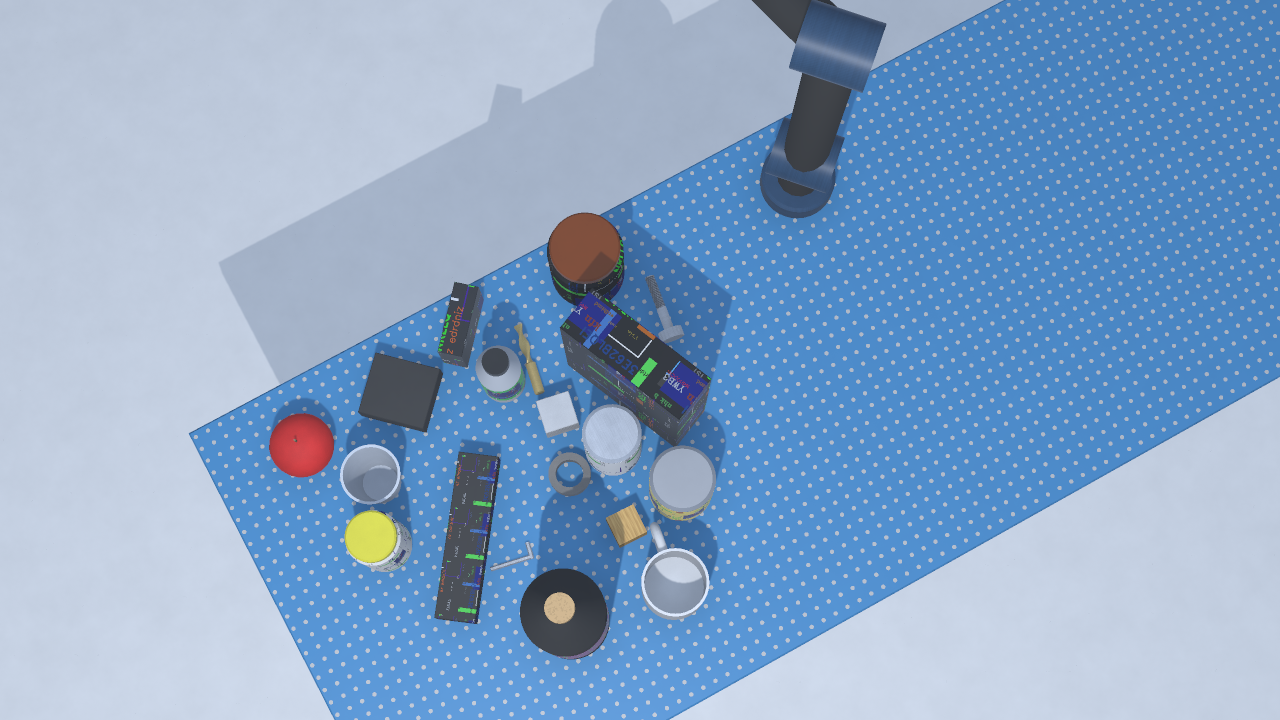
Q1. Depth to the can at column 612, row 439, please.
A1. It's 2.0 metres away.

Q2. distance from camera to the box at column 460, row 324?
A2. Maybe 2.1 metres.

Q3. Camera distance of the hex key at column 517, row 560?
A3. The depth is 2.1 metres.

